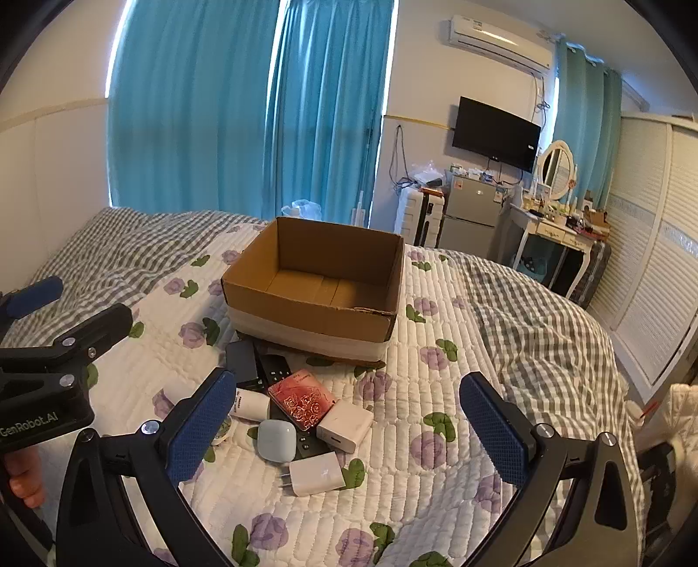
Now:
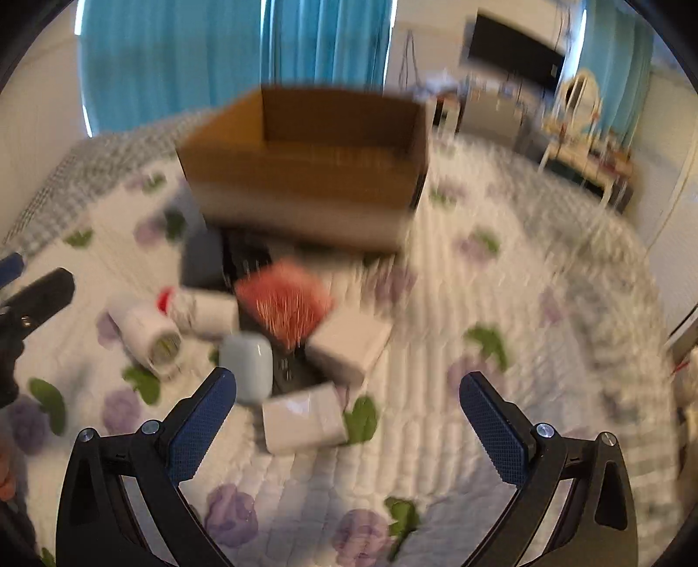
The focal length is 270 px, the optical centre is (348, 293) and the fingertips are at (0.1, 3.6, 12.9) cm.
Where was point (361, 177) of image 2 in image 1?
[352, 317]
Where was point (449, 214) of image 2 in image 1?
[420, 327]
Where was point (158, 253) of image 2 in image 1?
[199, 351]
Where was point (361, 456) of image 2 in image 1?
[354, 496]
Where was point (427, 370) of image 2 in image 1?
[397, 443]
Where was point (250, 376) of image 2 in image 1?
[280, 446]
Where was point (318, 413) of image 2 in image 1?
[325, 469]
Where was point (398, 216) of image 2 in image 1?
[377, 346]
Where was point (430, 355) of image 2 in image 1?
[400, 433]
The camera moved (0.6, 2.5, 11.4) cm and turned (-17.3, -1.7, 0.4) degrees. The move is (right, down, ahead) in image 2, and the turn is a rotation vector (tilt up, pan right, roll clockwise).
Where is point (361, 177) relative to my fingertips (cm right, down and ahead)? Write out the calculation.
In image 1: (352, 317)
Lens distortion: too large to triangulate
Depth by eye ≈ 18.0 cm
Right of the camera ≈ 0.9 cm
Down from the camera ≈ -8.3 cm
Offset = (right, down, depth) - fingertips = (0.9, -8.3, 18.0) - (0.1, 3.6, 12.9) = (0.8, -11.9, 5.1) cm
Is that point where the fingertips would close? no
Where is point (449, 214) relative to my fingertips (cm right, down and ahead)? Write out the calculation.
In image 1: (420, 327)
Lens distortion: too large to triangulate
Depth by eye ≈ 29.7 cm
Right of the camera ≈ 12.0 cm
Down from the camera ≈ -9.4 cm
Offset = (right, down, depth) - fingertips = (12.0, -9.4, 29.7) - (0.1, 3.6, 12.9) = (11.9, -13.0, 16.8) cm
Is that point where the fingertips would close? no
